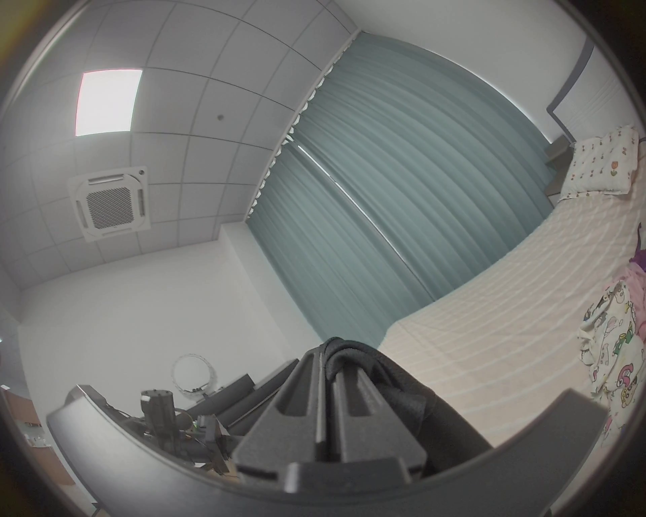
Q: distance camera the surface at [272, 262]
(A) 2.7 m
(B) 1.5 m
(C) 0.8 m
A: A
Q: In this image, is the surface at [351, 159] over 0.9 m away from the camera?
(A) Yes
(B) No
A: A
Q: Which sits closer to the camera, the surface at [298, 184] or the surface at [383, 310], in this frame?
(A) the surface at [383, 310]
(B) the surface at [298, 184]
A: A
